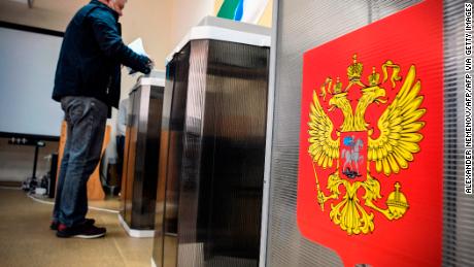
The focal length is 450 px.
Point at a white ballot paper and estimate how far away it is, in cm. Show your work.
Location: (137, 49)
Opposite edges: (132, 73), (139, 38)
Size in the image = √((139 − 132)² + (73 − 38)²) = 36 px
Real size ≈ 24.1 cm
Depth = focal length × real size ÷ size in the image = 450 × 24.1 ÷ 36 = 301.2 cm
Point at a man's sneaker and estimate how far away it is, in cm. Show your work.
Location: (80, 231)
Opposite edges: (56, 232), (106, 231)
Size in the image = √((106 − 56)² + (232 − 231)²) = 50 px
Real size ≈ 29.2 cm
Depth = focal length × real size ÷ size in the image = 450 × 29.2 ÷ 50 = 262.8 cm
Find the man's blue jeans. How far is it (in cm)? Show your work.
Location: (78, 157)
Opposite edges: (67, 226), (89, 97)
Size in the image = √((89 − 67)² + (226 − 97)²) = 131 px
Real size ≈ 76.7 cm
Depth = focal length × real size ÷ size in the image = 450 × 76.7 ÷ 131 = 263.5 cm
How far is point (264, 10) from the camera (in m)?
2.637
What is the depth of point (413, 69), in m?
1.185
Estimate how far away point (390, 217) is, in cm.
120.3
